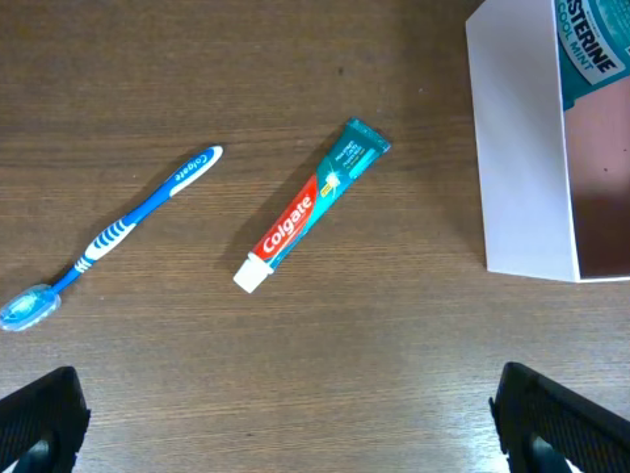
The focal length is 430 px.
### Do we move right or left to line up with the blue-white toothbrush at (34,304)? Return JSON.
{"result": "left"}

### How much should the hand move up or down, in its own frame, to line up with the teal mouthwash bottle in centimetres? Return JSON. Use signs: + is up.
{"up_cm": 6.9}

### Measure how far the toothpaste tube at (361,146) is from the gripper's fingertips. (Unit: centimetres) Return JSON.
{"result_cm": 23.6}

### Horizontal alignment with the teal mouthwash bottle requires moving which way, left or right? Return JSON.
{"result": "right"}

